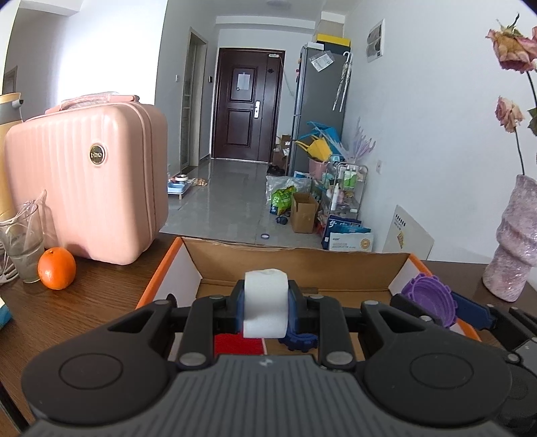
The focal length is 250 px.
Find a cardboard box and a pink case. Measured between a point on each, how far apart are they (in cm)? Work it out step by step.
Cardboard box: at (304, 207), depth ≈ 209.3 cm
Pink case: at (99, 160), depth ≈ 25.3 cm
Gap across the image ≈ 52.4 cm
Depth gap = 209.3 - 25.3 = 184.0 cm
Straight-line distance = √(gap across the image² + depth gap²) = √(52.4² + 184.0²) = 191.3 cm
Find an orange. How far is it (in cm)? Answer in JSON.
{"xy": [56, 266], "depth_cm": 24.9}
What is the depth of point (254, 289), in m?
0.13
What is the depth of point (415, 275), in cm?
30.2
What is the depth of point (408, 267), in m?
0.32
